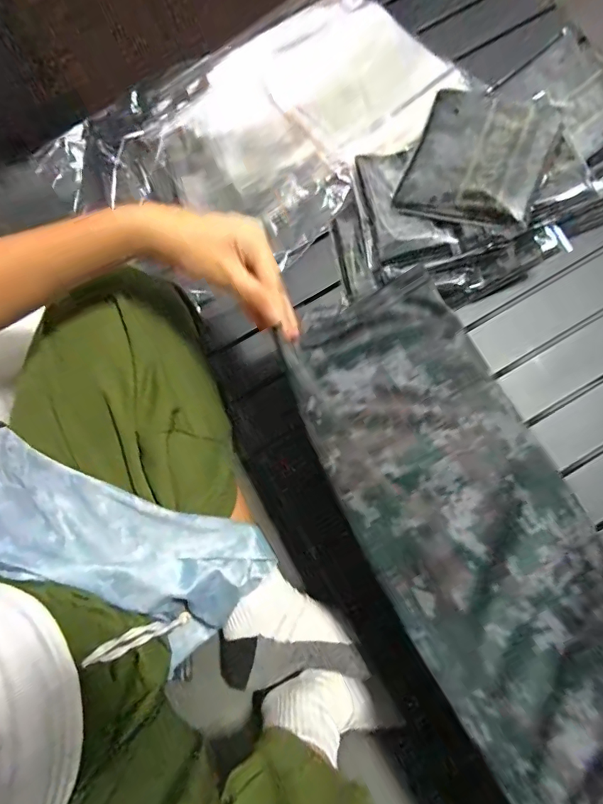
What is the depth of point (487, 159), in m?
0.42
